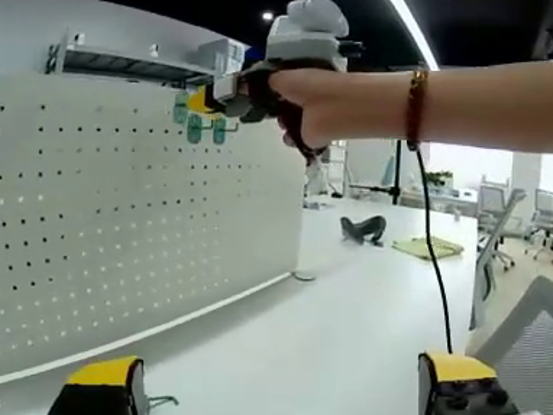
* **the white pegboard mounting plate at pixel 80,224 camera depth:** 12.7 in.
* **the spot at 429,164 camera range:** 199.6 in.
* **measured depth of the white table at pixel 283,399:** 12.3 in.
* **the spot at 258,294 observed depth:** 23.8 in.
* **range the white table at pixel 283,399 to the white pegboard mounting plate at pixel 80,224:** 12.8 in.
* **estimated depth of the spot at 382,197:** 91.2 in.
